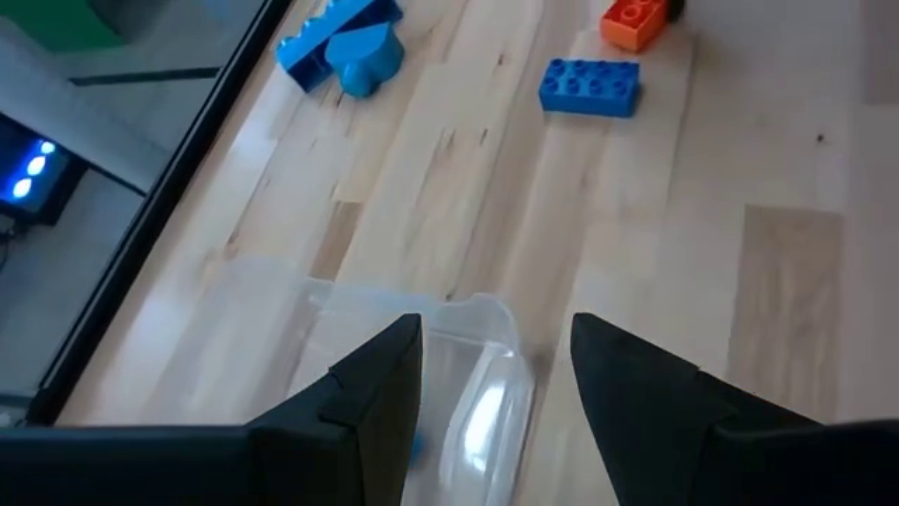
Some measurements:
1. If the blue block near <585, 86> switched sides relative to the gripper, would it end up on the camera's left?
yes
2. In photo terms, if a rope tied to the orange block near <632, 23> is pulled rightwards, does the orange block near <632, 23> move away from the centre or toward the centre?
away from the centre
